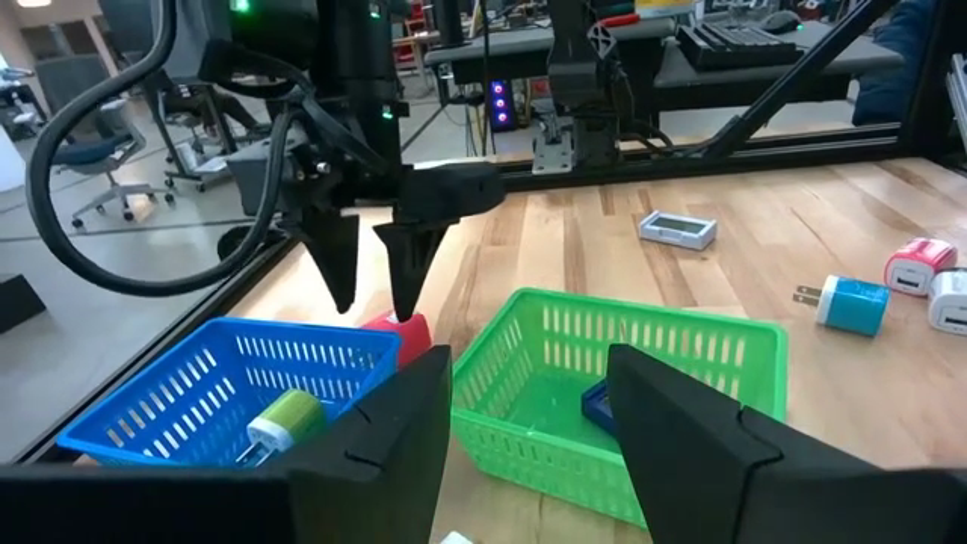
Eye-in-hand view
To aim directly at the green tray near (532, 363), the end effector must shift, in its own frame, down.
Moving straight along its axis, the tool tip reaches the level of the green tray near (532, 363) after 7.1 inches.
